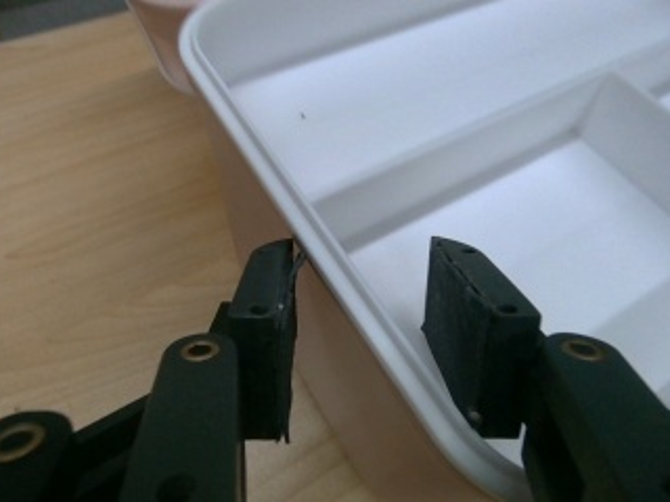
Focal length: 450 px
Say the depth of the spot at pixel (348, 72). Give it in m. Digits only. 0.199
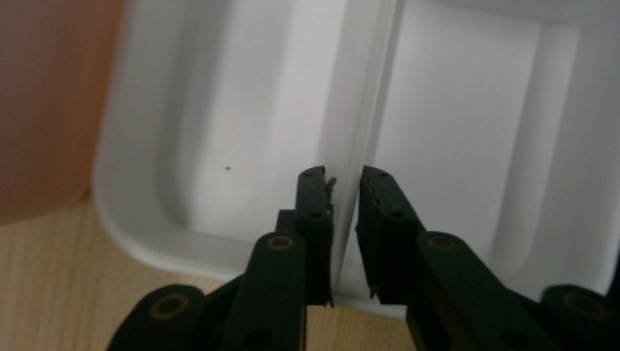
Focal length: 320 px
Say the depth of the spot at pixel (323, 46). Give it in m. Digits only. 0.120
